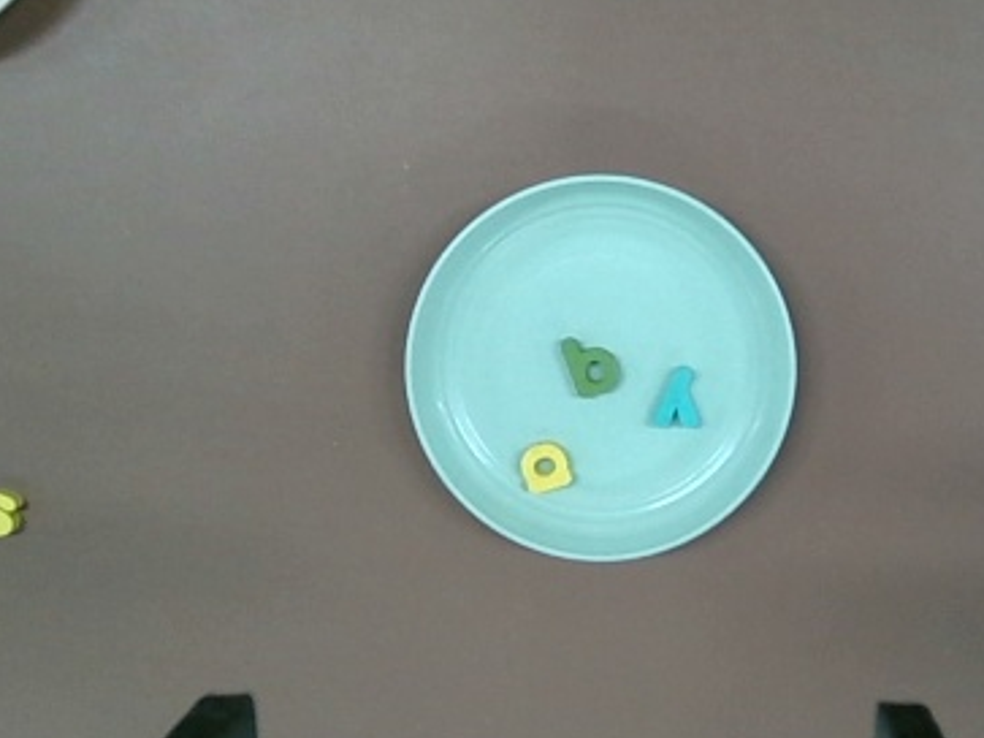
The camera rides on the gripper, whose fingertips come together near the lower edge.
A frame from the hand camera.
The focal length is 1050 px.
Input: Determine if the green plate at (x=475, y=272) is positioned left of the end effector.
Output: Yep.
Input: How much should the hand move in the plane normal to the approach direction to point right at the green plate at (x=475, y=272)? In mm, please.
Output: Left 72 millimetres, up 52 millimetres.
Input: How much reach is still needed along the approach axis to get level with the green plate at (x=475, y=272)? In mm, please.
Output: 388 millimetres.
